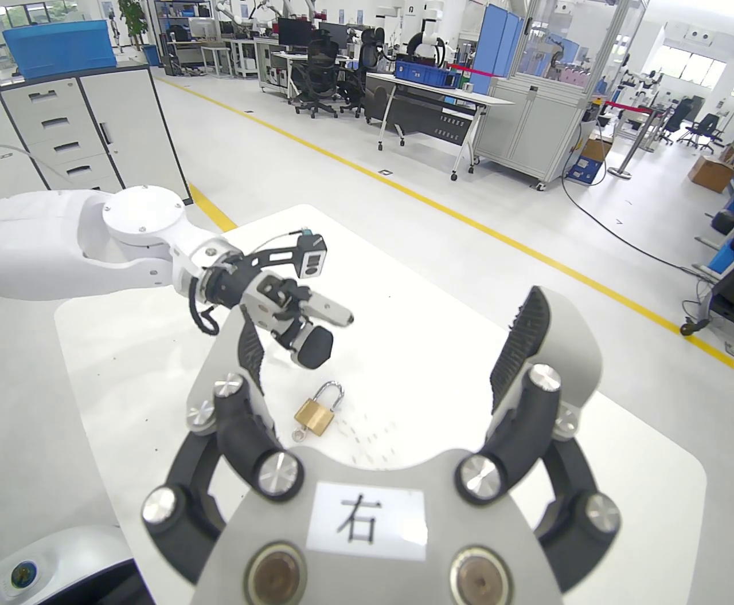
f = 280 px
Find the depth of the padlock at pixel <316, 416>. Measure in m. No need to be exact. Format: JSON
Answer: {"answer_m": 0.37}
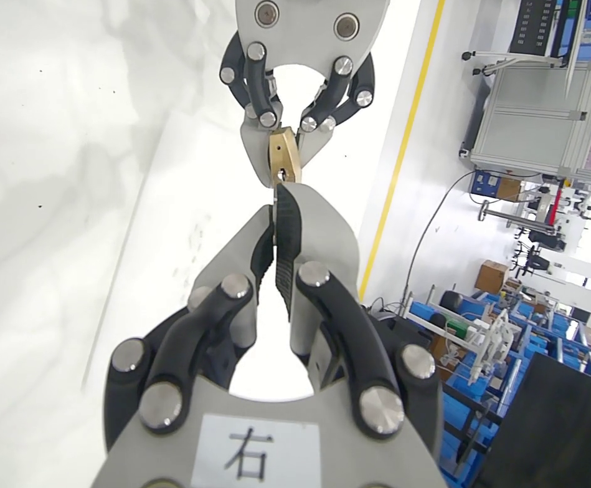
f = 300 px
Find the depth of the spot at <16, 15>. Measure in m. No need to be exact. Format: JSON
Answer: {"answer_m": 0.15}
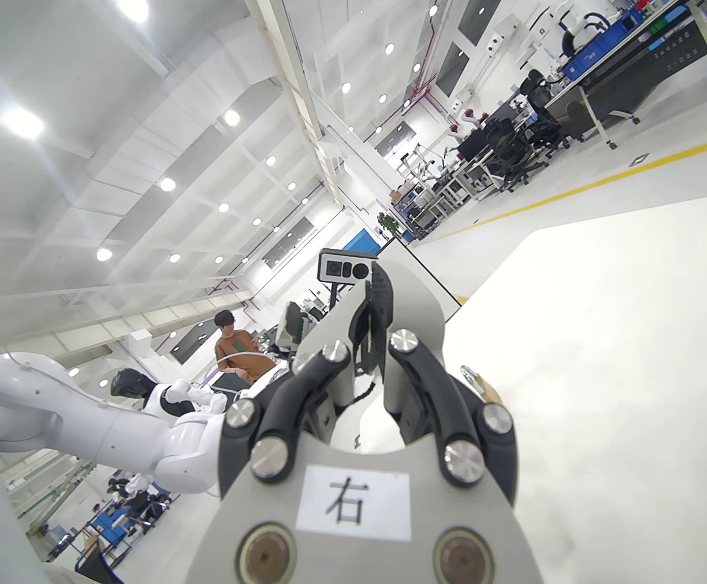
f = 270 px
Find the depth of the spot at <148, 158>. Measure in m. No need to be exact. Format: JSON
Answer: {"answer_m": 2.83}
